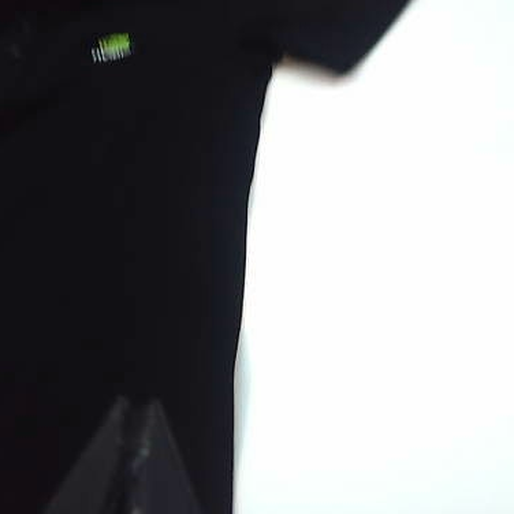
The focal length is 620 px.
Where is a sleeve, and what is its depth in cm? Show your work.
Location: (319, 8)
Endpoints: (234, 10), (398, 14)
Size in the image = √((398 − 234)² + (14 − 10)²) = 164 px
Physical size ≈ 14.1 cm
Distance = focal length × physical size ÷ size in the image = 620 × 14.1 ÷ 164 = 53.3 cm
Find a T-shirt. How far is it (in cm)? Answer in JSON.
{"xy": [0, 198], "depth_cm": 42.6}
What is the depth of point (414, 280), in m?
0.311
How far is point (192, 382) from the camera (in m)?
0.301
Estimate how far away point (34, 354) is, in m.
0.335
